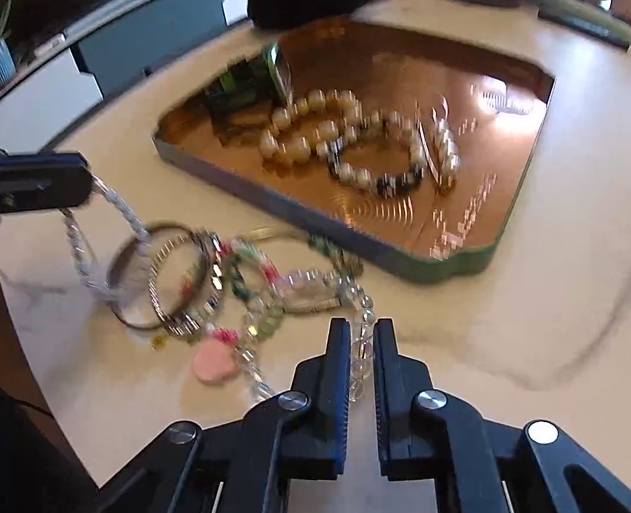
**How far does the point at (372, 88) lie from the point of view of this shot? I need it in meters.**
0.268 meters

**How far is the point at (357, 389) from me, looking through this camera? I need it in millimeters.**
136 millimeters

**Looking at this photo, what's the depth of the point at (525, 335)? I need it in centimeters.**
13.8 centimeters

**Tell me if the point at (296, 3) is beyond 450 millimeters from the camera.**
nope

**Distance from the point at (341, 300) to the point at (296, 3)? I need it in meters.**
0.357 meters

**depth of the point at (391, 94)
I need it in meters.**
0.260 meters

